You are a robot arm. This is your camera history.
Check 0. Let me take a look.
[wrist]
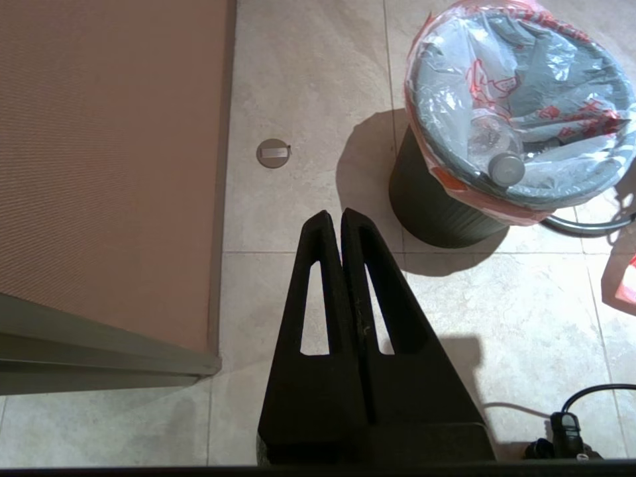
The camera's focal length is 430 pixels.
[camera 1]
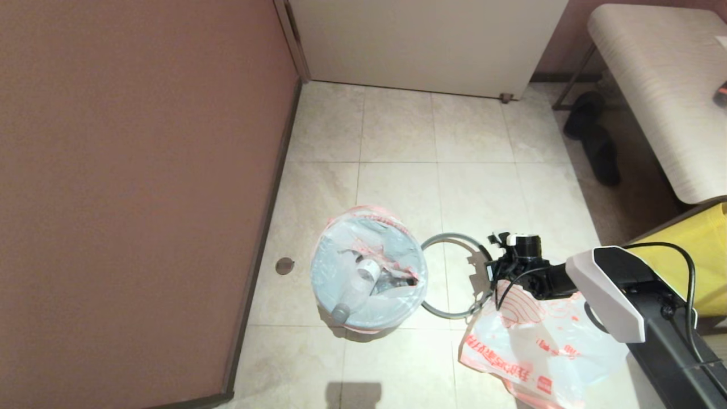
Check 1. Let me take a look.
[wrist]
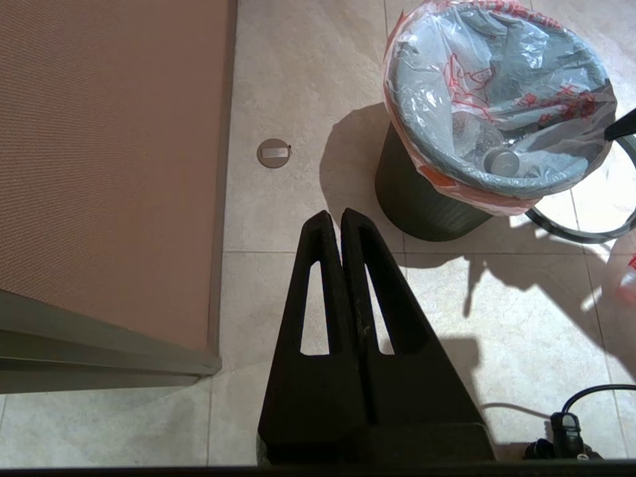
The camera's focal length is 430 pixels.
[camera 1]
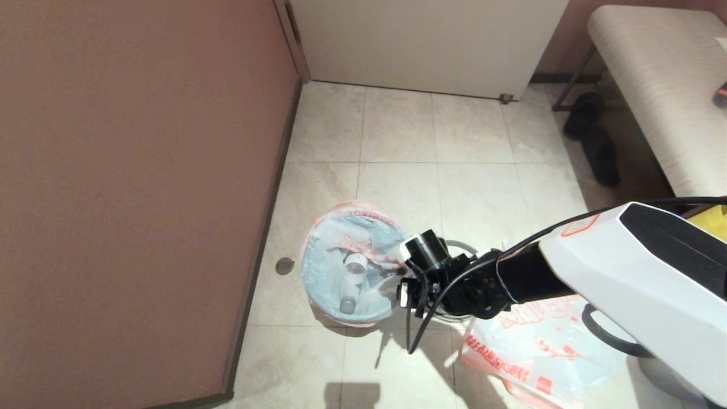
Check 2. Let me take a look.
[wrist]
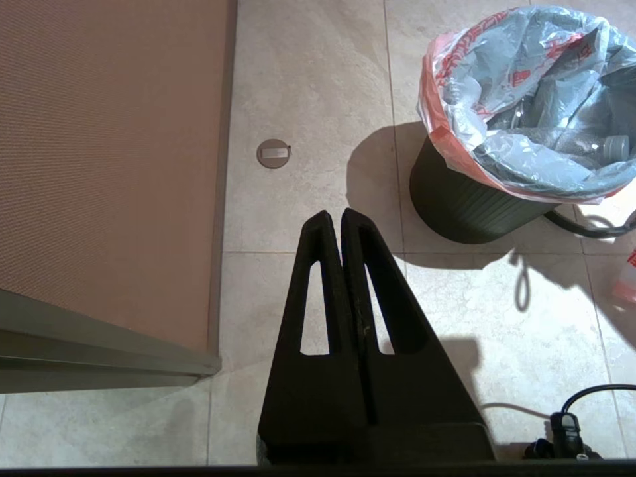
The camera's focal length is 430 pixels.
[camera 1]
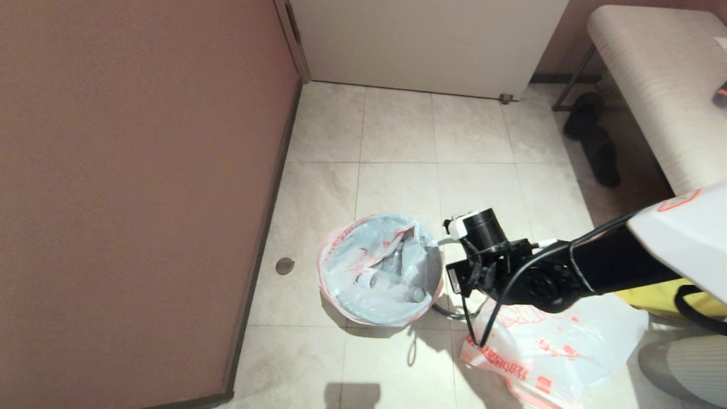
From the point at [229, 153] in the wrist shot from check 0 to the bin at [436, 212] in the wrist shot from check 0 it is 38.5 centimetres.
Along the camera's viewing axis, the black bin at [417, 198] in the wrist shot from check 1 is 60.9 centimetres out.
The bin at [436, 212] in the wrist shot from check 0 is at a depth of 61.9 centimetres.
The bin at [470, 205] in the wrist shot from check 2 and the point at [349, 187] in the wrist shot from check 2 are 24.0 centimetres apart.
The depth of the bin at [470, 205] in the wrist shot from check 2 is 59.5 centimetres.
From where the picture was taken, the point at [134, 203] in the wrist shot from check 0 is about 34.6 centimetres away.
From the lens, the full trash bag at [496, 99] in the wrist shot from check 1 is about 54.9 centimetres away.
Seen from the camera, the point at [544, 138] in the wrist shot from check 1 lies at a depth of 51.5 centimetres.
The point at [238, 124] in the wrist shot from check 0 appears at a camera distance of 80.9 centimetres.
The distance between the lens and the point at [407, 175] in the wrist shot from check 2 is 79.7 centimetres.
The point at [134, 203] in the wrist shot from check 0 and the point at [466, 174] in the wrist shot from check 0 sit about 31.9 centimetres from each other.
